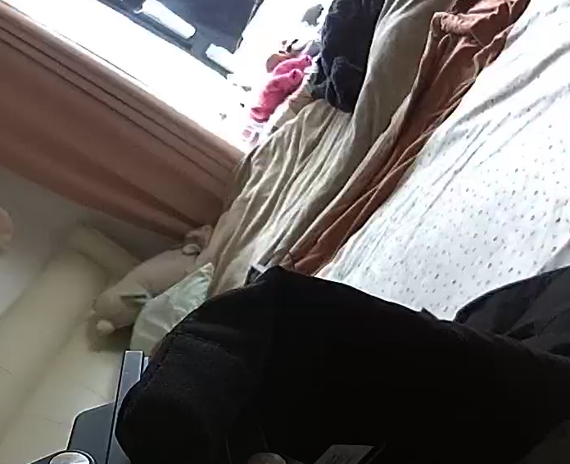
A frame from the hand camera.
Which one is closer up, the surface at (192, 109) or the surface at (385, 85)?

surface at (385, 85)

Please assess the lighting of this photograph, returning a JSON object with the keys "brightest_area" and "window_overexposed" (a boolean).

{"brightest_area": "window at the top left", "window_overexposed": true}

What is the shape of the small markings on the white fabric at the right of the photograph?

The markings are small dots or specks.

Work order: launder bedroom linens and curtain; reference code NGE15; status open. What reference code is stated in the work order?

NGE15

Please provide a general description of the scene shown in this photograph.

The photograph shows a tilted view of a bedroom, with a bed covered in pale speckled fabric and rumpled beige and reddish-brown bedding. A pinkish-brown curtain hangs beside a bright window, and a pale plush toy rests near a cushioned surface on the left. A large piece of black fabric fills much of the lower foreground.

